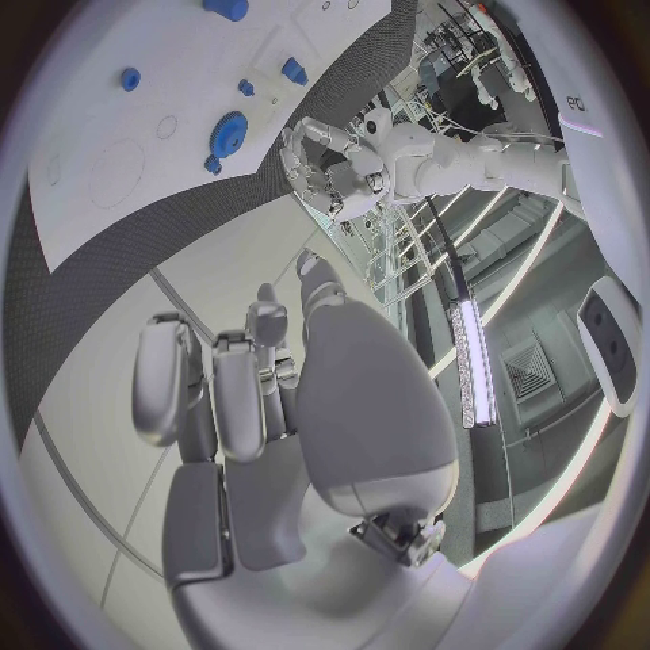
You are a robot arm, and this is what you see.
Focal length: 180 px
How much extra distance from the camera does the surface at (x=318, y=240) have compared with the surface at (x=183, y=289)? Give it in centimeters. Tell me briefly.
29 cm farther.
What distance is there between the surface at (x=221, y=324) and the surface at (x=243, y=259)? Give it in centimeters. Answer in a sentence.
I'd say 34 cm.
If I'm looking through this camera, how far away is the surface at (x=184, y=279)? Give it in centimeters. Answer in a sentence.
It's 91 cm away.
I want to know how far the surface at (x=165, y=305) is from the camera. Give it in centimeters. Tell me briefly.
About 82 cm from the camera.
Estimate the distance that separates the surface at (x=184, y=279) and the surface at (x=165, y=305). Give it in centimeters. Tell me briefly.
approx 17 cm
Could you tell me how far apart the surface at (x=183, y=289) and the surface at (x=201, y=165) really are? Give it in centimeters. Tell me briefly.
Best guess: 95 cm.
